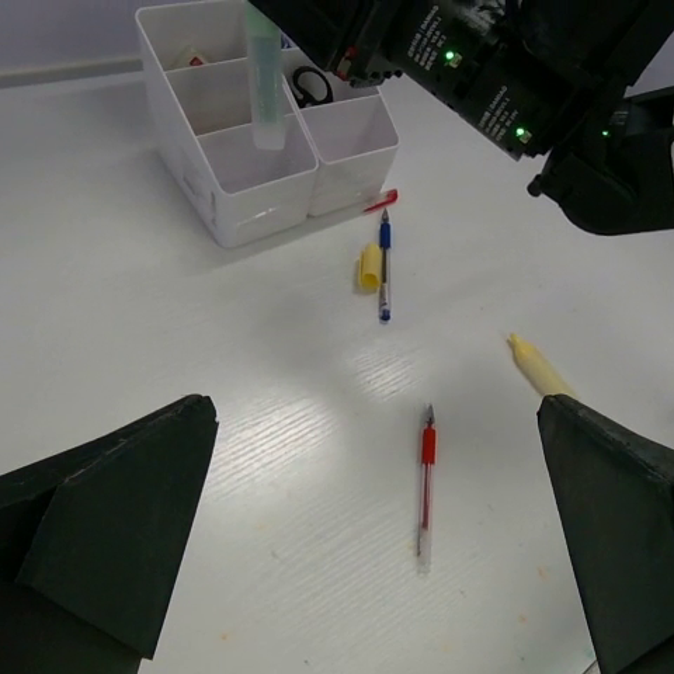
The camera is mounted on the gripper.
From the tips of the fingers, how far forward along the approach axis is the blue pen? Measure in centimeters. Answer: Approx. 37.3 centimetres.
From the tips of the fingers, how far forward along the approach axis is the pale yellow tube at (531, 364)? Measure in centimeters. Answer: Approx. 22.8 centimetres.
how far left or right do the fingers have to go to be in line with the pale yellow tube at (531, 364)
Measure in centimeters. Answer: 13.2 centimetres right, more or less.
